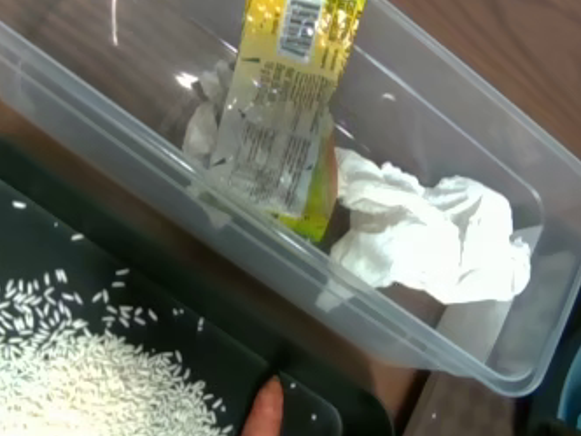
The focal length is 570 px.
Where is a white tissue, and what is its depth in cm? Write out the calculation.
Pixel: (429, 242)
Opposite edges: (352, 216), (529, 258)
Apparent size = sqrt((529 - 352)^2 + (258 - 216)^2) = 182 px
Actual size ≈ 9.7 cm
Depth = focal length * actual size / apparent size = 570 * 9.7 / 182 = 30.4 cm
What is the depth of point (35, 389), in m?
0.281
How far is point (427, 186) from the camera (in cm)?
35.5
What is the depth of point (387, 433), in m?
0.312
